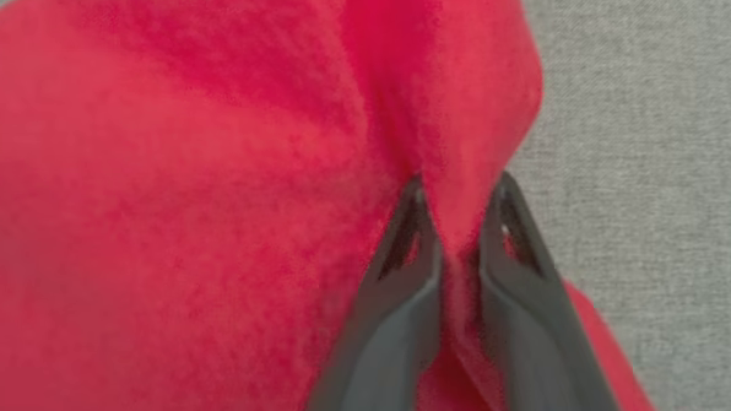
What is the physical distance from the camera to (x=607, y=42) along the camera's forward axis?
0.17m

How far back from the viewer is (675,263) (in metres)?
0.17

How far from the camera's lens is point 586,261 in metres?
0.17

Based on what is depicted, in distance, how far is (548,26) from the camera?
175 mm

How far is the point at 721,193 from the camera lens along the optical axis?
0.555 feet

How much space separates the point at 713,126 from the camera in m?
0.17

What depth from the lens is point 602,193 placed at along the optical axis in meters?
0.17

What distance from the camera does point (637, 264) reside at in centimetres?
16.6

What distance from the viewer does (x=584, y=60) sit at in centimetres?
17.4
